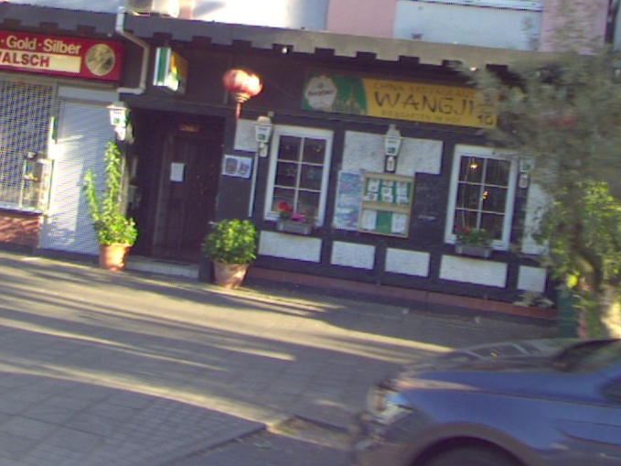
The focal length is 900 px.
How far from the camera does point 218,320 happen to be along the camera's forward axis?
1076cm

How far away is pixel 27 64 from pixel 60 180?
6.29 ft

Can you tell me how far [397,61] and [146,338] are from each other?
5.96 meters

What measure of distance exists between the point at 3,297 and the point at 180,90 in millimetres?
4763

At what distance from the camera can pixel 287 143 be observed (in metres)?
16.6

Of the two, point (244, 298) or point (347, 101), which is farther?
point (347, 101)

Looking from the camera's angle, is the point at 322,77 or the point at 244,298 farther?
the point at 322,77

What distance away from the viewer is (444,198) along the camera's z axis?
1398 cm

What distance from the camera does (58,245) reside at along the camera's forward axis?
14.9 metres

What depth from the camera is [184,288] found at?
13263 mm

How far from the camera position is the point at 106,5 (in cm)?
1471

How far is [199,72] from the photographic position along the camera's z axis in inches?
570

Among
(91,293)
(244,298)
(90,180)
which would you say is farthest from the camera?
(90,180)

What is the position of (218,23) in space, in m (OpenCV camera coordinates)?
(-1.51, -3.26, 14.48)

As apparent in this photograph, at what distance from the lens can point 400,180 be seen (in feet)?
46.0

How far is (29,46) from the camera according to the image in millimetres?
14680

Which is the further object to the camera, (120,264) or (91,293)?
(120,264)

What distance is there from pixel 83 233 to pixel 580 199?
410 inches

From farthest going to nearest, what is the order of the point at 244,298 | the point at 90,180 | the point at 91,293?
the point at 90,180
the point at 244,298
the point at 91,293

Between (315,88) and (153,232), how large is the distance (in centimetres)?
384

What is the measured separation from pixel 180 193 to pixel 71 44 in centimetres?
301

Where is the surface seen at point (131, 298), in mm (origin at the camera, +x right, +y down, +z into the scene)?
(-2377, 821, 11801)

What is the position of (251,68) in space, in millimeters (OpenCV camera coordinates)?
(-971, -2533, 14370)
